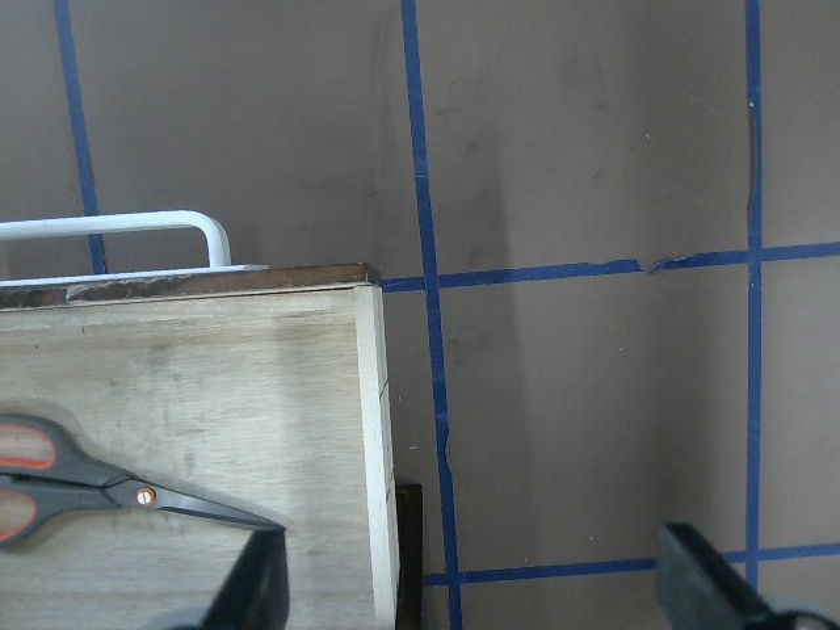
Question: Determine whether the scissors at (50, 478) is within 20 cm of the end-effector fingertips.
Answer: nope

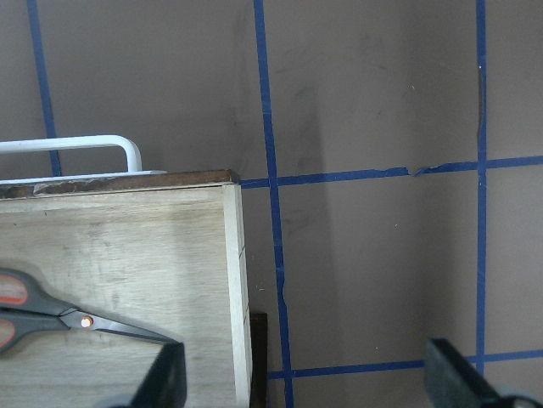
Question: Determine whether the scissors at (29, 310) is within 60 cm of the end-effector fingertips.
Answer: yep

